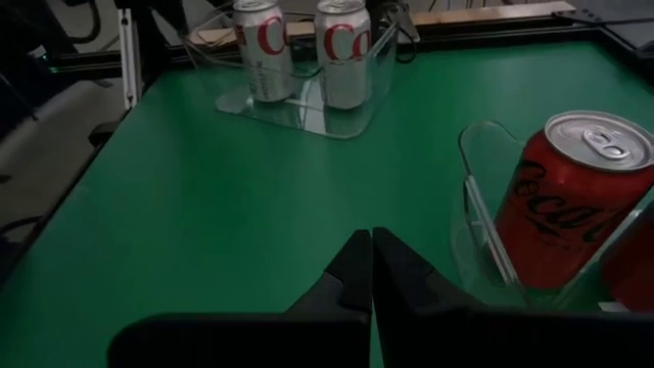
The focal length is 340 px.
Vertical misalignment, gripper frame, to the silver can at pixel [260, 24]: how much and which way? 9.6 cm up.
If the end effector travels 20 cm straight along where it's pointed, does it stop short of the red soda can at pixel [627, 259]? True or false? false
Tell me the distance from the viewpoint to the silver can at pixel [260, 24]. Estimated at 37.9 cm.
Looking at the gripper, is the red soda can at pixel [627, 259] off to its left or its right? Right, no doubt.
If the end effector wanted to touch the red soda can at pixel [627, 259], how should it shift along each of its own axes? You'd move 19.0 cm right, 6.8 cm down and 9.7 cm forward.
